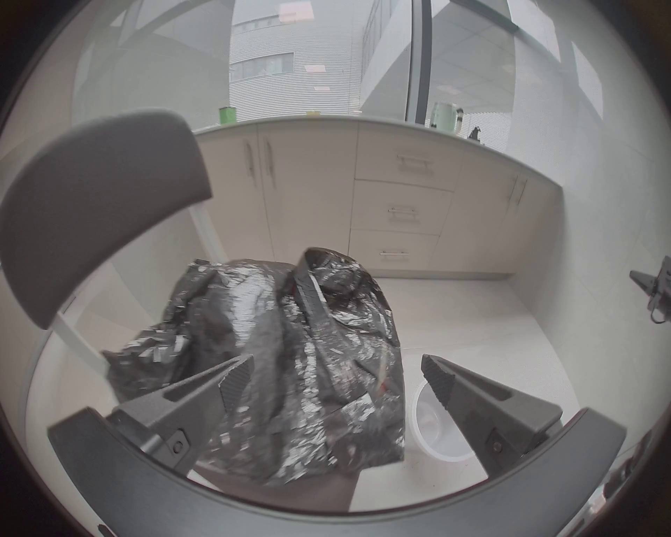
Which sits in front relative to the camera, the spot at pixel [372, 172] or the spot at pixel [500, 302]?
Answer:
the spot at pixel [372, 172]
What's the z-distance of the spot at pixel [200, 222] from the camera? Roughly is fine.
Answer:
33 cm
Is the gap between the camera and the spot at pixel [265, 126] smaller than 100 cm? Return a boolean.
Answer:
true
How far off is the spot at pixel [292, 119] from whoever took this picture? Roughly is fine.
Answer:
52 cm
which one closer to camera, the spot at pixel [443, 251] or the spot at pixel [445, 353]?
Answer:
the spot at pixel [445, 353]
